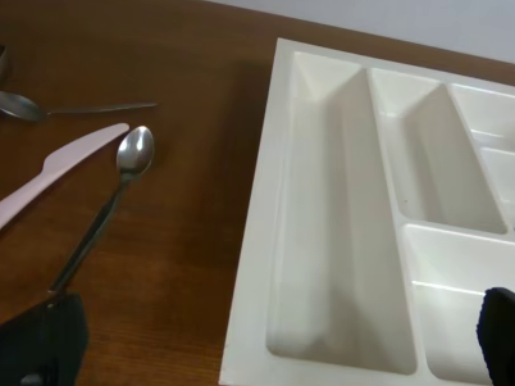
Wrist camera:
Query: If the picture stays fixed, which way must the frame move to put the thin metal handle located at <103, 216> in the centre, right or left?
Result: Left.
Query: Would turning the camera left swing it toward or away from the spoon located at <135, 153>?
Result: Toward.
